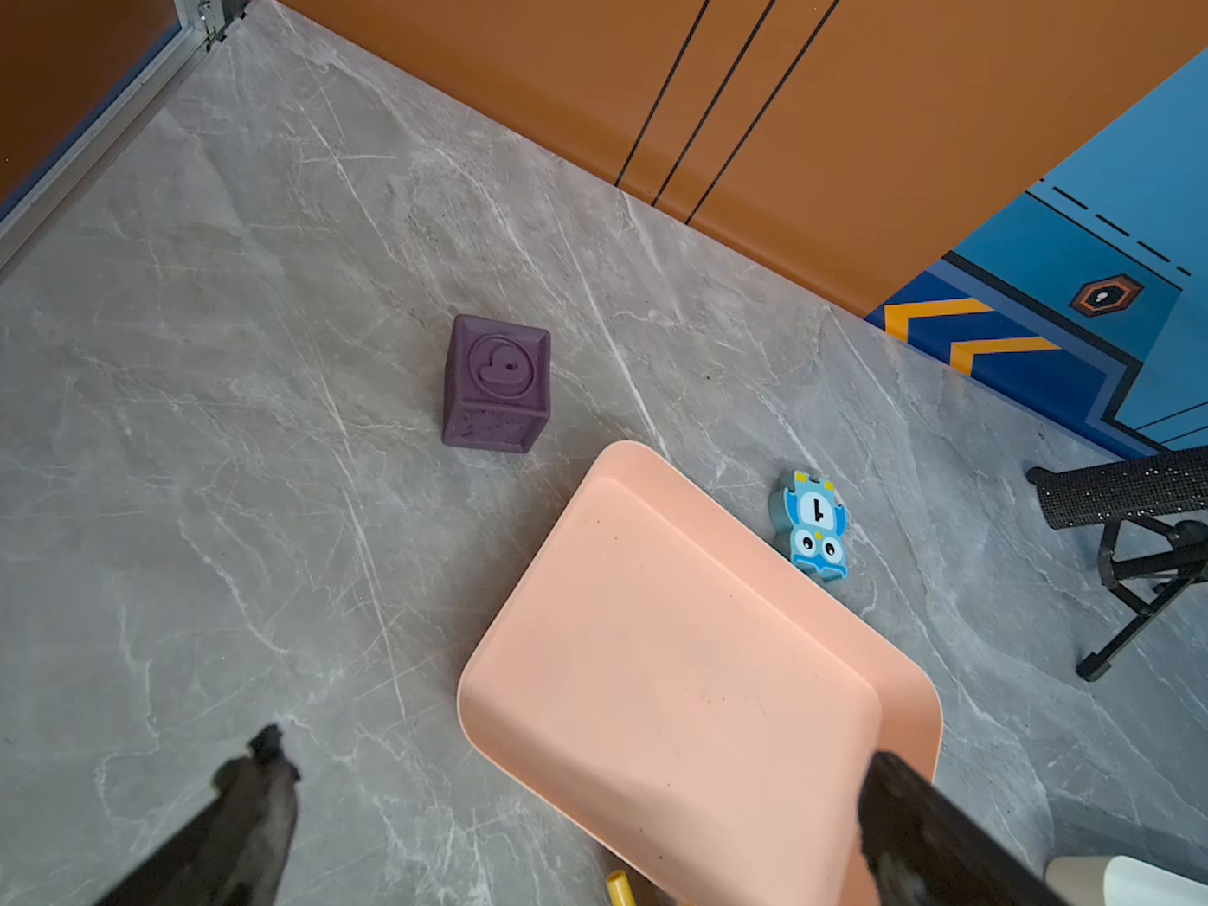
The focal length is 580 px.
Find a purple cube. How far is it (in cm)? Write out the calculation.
Pixel: (500, 354)
Opposite edges: (492, 449), (503, 322)
Apparent size = √((503 − 492)² + (449 − 322)²) = 127 px
True size ≈ 7.1 cm
Depth = focal length × true size ÷ apparent size = 580 × 7.1 ÷ 127 = 32.4 cm
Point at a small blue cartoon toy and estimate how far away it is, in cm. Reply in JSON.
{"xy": [806, 505], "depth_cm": 41.5}
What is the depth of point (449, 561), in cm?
33.1
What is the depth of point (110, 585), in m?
0.27
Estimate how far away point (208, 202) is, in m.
0.36
